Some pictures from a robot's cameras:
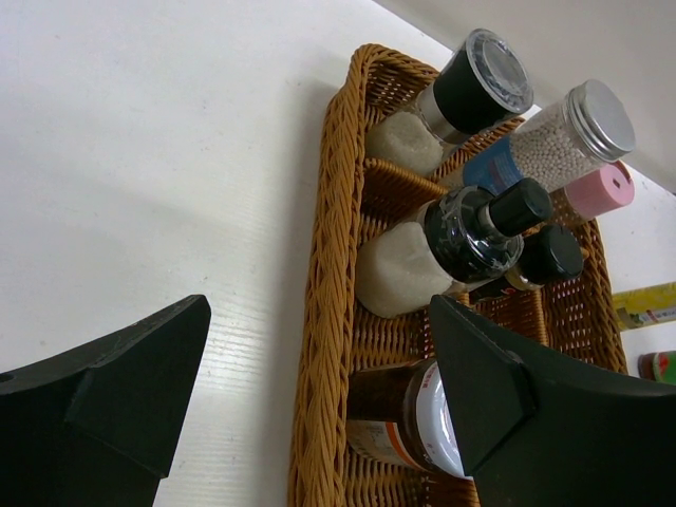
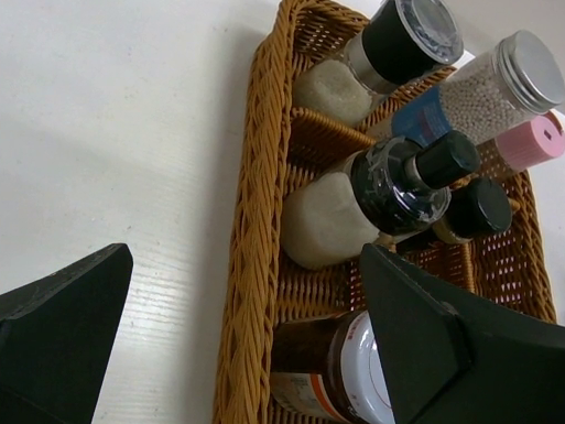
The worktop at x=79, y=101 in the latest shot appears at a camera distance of 28 centimeters.
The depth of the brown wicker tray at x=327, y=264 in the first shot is 27 centimeters.
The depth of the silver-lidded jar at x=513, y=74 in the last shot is 29 centimeters.
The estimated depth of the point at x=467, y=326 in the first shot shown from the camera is 11 centimeters.
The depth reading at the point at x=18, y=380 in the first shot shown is 7 centimeters.
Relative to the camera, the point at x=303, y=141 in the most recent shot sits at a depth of 33 centimeters.
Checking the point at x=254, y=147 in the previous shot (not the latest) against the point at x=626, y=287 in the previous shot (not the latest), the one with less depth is the point at x=254, y=147 in the previous shot (not the latest).
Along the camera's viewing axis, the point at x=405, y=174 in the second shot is 24 centimeters out.
